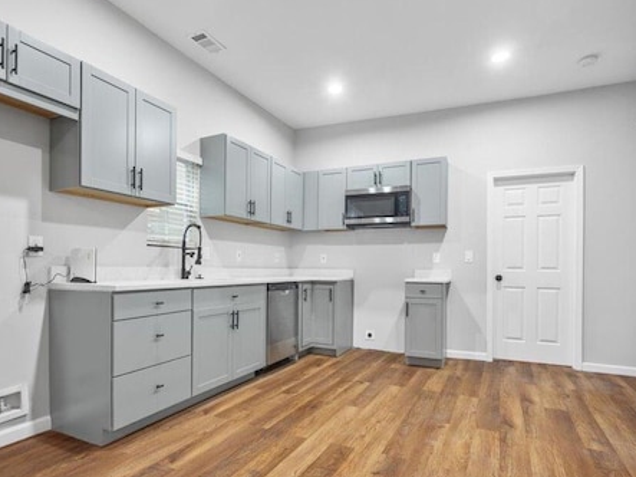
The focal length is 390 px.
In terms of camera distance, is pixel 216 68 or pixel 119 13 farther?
pixel 216 68

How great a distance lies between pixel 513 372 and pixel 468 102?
119 inches

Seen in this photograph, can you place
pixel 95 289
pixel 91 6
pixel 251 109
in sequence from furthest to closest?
pixel 251 109 > pixel 91 6 > pixel 95 289

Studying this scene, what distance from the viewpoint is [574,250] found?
4.18 m

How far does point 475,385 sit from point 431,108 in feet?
10.5

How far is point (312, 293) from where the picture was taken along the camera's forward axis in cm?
449

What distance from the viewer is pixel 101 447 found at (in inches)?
84.7

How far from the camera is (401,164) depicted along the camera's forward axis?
15.3 feet

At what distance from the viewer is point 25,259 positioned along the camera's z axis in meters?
2.33

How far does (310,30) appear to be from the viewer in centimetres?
334

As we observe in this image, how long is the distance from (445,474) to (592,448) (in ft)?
3.27

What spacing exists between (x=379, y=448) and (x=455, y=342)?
104 inches

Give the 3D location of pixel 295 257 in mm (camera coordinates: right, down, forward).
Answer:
(-331, 292, 5466)

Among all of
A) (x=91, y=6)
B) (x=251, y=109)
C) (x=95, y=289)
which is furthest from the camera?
(x=251, y=109)

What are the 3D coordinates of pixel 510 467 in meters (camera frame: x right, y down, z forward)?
(1.01, 1.22, 2.01)

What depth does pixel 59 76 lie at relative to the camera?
2.33 metres

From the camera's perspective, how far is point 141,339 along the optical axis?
2.36 metres

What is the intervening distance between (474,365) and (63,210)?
13.3 ft

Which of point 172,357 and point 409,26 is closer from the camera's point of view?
point 172,357

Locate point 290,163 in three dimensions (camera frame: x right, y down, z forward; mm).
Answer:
(-395, -1043, 5592)

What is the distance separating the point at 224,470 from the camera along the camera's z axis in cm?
192

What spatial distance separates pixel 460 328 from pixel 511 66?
108 inches

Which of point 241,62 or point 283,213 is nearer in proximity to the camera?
point 241,62
